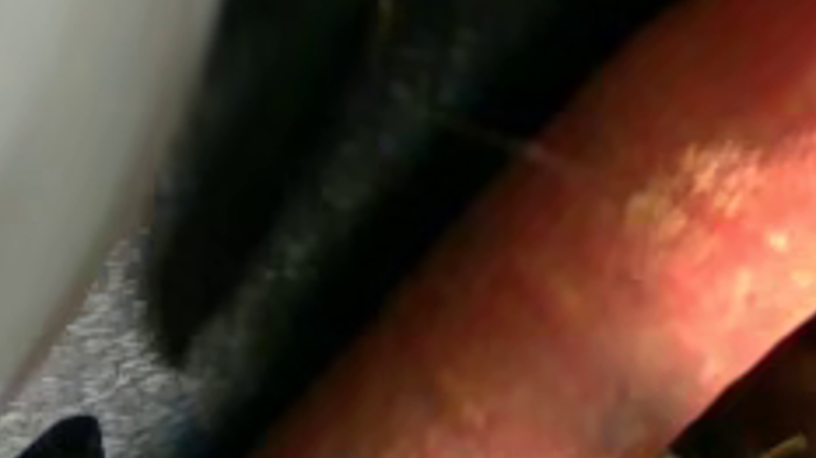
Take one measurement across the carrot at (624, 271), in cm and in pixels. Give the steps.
True size ≈ 2.1 cm
Edge pixels: (516, 164), (732, 378)
Size in pixels = √((732 - 516)² + (378 - 164)²) = 304 px
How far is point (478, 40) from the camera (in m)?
0.085
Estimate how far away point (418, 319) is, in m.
0.085
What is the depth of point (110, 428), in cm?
10.9
